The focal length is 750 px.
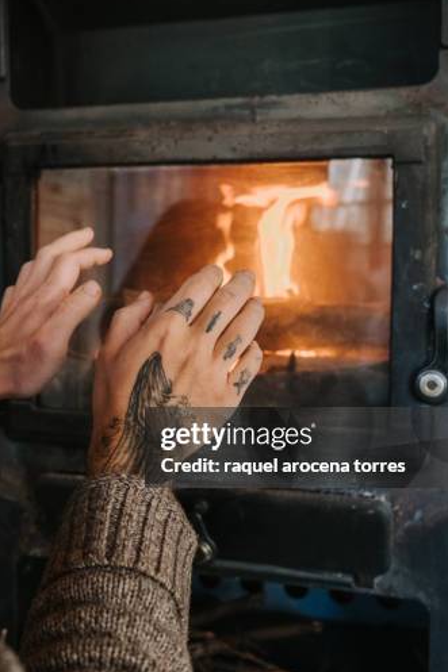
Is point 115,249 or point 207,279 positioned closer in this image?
point 207,279

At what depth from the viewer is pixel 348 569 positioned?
864 millimetres

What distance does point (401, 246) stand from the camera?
82 cm

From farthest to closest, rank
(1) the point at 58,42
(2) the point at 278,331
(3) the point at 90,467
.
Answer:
1. (1) the point at 58,42
2. (2) the point at 278,331
3. (3) the point at 90,467

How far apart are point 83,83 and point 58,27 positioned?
3.4 inches

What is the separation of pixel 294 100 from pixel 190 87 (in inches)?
12.2

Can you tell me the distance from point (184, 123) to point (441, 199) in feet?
1.02

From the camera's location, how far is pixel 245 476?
0.83m

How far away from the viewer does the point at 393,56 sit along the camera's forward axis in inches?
40.8

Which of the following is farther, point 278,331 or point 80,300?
point 278,331

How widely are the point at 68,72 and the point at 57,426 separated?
561mm

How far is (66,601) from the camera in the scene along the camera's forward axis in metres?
0.51

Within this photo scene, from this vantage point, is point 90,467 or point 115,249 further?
point 115,249

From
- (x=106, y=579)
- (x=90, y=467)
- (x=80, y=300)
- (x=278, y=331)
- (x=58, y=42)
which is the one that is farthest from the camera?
(x=58, y=42)

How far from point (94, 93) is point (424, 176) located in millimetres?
578

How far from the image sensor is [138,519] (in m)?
0.55

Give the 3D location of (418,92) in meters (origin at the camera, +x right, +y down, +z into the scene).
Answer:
(0.22, -0.27, 0.83)

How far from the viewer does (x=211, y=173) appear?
918 mm

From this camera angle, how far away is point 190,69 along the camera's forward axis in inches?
44.1

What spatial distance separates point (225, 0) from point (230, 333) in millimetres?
615

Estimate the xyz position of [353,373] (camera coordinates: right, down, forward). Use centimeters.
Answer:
(15, 4, 90)

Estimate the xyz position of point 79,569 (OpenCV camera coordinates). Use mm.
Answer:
(-100, 162, 524)

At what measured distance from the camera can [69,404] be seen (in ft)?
3.18
